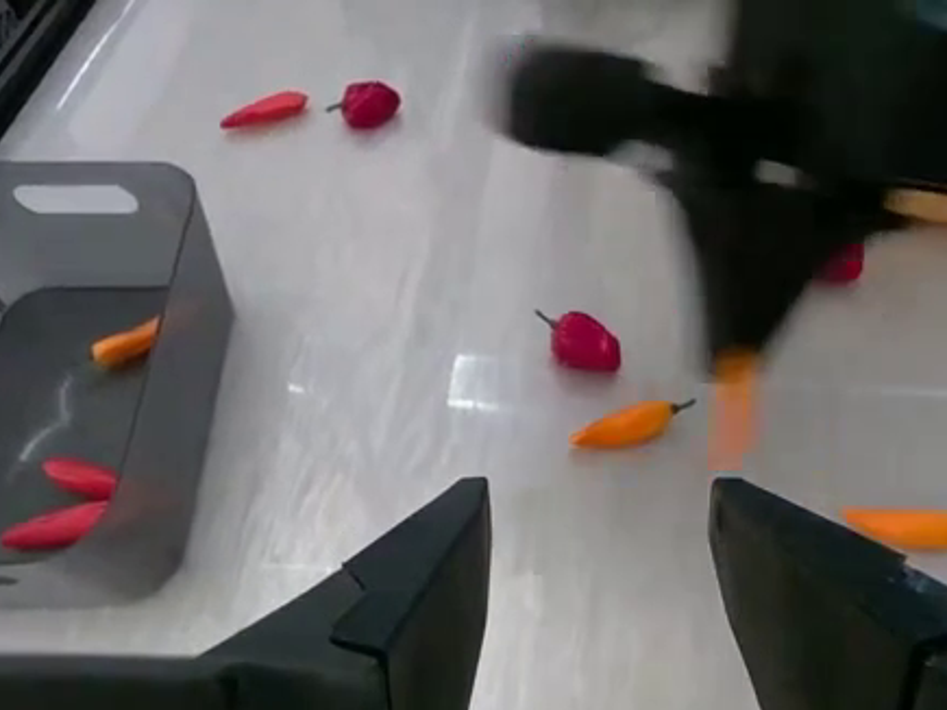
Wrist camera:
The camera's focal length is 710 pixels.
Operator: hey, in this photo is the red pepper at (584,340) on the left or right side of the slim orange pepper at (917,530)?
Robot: left
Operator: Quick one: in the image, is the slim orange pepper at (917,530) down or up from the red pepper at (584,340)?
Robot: down
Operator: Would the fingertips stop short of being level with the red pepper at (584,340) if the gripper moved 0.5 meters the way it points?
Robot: no
